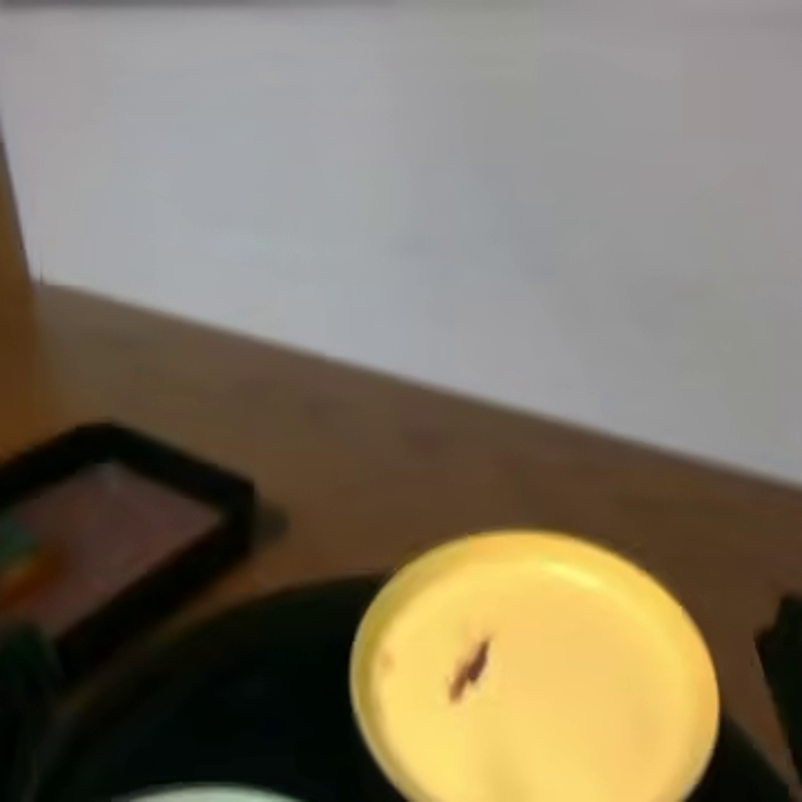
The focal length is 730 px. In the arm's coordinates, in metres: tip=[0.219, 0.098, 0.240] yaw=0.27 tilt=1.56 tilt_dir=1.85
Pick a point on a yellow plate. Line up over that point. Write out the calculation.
Yellow plate: at (538, 689)
Where the gripper would land: below the picture
Gap right in the picture: about 0.081 m
Gap up in the picture: about 0.216 m
Picture right, in the arm's axes = (cos(yaw), sin(yaw)) = (cos(0.27), sin(0.27)) = (0.964, 0.267)
Picture up, in the arm's axes = (-sin(yaw), cos(yaw)) = (-0.267, 0.964)
Move = gap right * picture right + gap up * picture up = 0.081 * (0.964, 0.267) + 0.216 * (-0.267, 0.964) = (0.020, 0.230) m
New position = tip + move = (0.219, 0.098) + (0.020, 0.230) = (0.239, 0.328) m
Length of the move = sqrt(0.020^2 + 0.230^2) = 0.231 m
Lined up before moving (within 0.02 m)? 0.231 >= 0.02, so no
